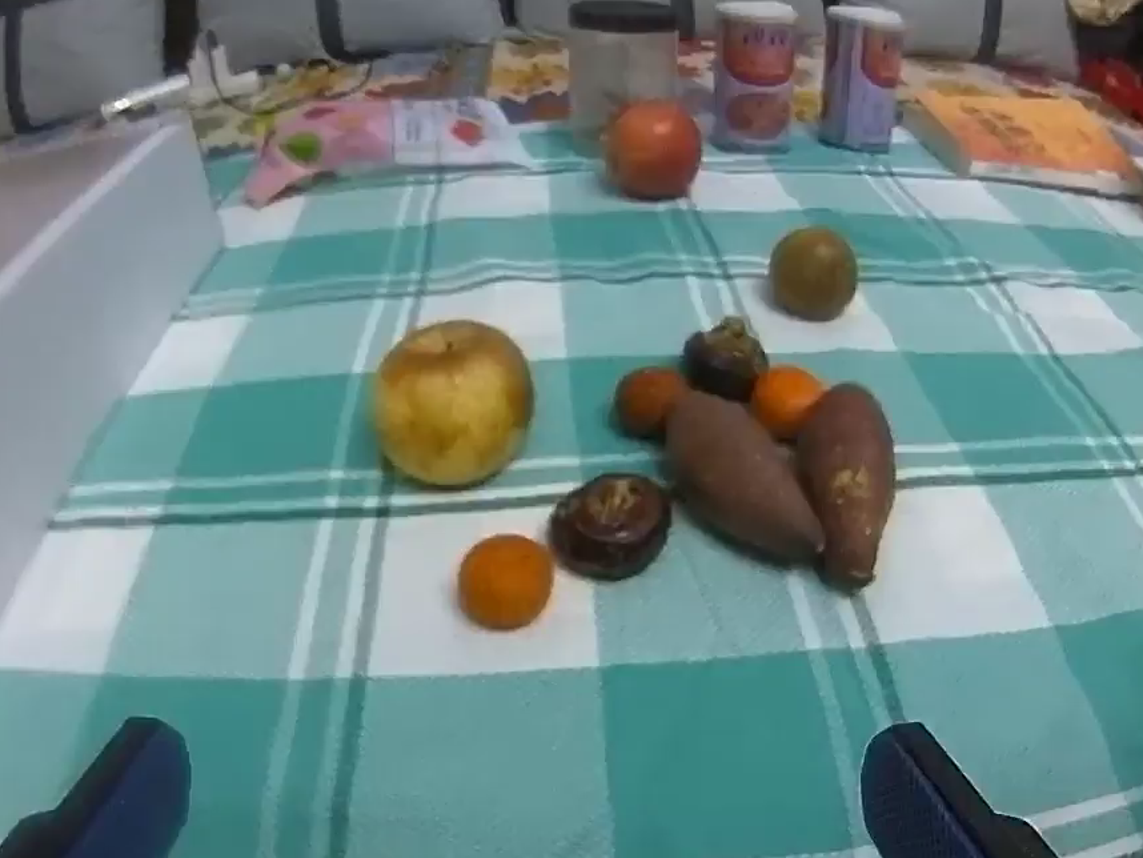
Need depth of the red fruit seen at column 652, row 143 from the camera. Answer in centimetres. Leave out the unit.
49.4
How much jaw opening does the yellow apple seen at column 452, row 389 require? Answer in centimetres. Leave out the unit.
6.2
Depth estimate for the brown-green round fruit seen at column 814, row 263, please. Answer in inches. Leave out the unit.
15.3
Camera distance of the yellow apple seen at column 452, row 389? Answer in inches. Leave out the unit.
11.8
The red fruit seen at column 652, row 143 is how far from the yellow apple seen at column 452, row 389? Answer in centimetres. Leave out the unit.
29.1
